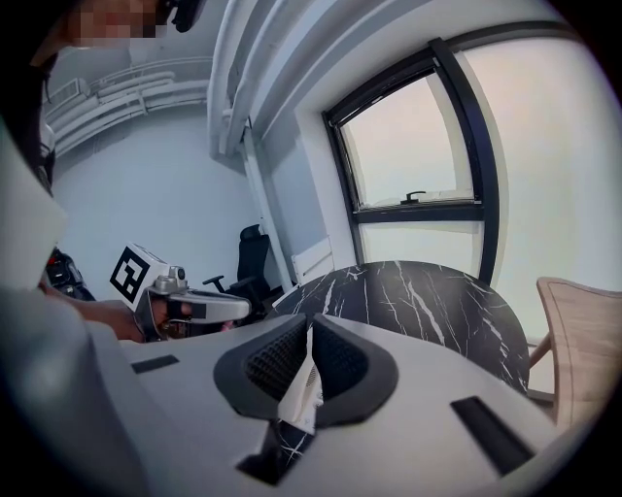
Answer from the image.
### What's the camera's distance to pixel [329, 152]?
103.4 cm

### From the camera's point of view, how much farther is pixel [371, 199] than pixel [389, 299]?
61.8 cm

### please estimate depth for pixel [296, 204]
125.5 cm

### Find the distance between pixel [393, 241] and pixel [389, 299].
68.6 cm

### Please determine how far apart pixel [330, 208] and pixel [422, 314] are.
87.6 cm

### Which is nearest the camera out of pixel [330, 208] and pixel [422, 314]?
Pixel [422, 314]

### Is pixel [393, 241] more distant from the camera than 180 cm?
No

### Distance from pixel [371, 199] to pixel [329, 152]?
48.7 cm

